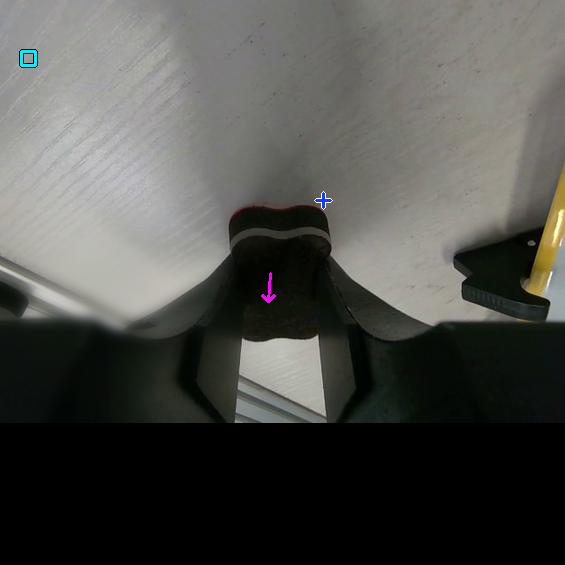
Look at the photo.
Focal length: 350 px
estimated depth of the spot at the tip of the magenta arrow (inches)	5.6
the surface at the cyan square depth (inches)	3.7
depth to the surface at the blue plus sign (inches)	5.3
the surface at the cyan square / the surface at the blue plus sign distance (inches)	4.0
